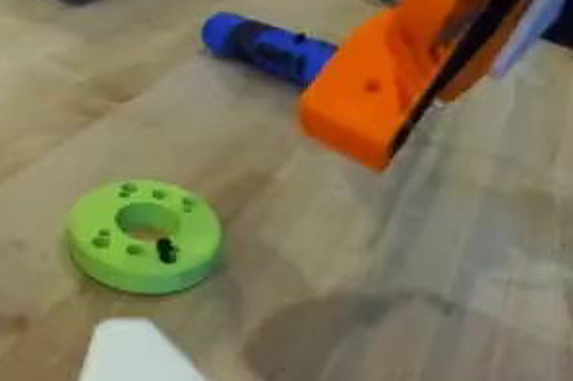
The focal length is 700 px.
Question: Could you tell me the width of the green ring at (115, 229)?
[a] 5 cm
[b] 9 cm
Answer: [b]

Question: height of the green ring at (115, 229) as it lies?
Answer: 2 cm

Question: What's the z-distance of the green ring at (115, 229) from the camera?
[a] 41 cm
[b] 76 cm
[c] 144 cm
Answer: [a]

